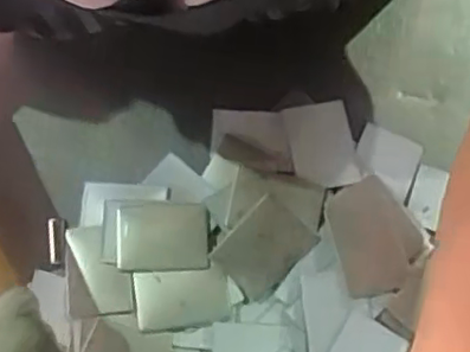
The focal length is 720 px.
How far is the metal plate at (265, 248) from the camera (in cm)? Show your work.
Edges: (296, 215), (233, 281)
True span ≈ 4.8 cm
Span in pixels = √((296 - 233)² + (281 - 215)²) = 91 px
Depth = focal length · true span / span in pixels = 720 · 4.8 / 91 = 38.0 cm
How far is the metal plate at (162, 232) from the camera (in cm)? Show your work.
Edges: (116, 236), (208, 236)
True span ≈ 5.0 cm
Span in pixels = 208 - 116 = 92 px
Depth = focal length · true span / span in pixels = 720 · 5.0 / 92 = 39.1 cm
